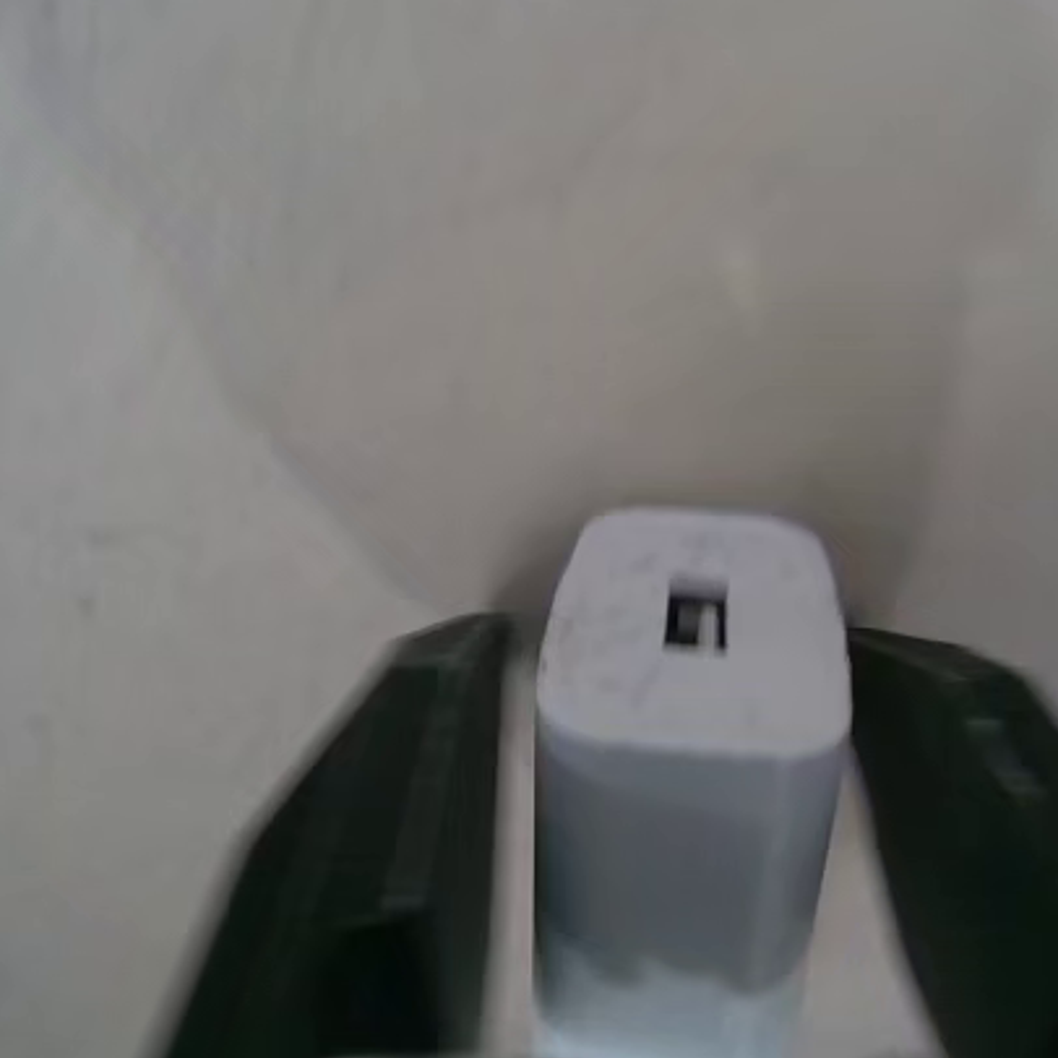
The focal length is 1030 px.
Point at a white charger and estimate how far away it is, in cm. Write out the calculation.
Pixel: (694, 715)
Edges: (535, 827), (832, 827)
Size in the image = 832 - 535 = 297 px
Real size ≈ 2.4 cm
Distance from the camera = focal length × real size / size in the image = 1030 × 2.4 / 297 = 8.3 cm
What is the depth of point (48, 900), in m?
0.138
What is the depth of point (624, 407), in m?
0.096
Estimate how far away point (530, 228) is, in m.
0.089
